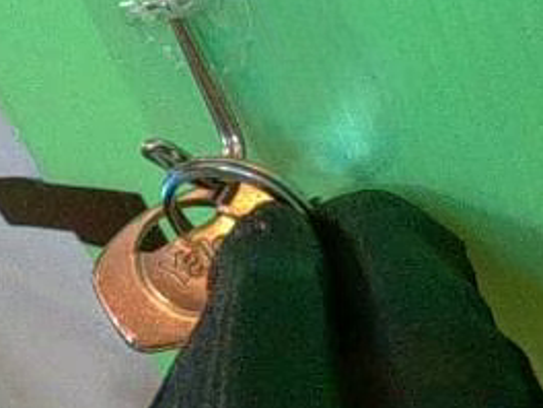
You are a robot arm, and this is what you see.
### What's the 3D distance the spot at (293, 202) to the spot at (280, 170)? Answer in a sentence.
distance from the spot at (293, 202) to the spot at (280, 170) is roughly 0.9 cm

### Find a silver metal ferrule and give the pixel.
I can't answer that: there isn't a silver metal ferrule in the photo.

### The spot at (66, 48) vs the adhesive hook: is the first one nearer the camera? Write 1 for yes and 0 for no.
0

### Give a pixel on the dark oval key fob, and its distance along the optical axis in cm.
I can't answer that: there isn't a dark oval key fob in the photo.

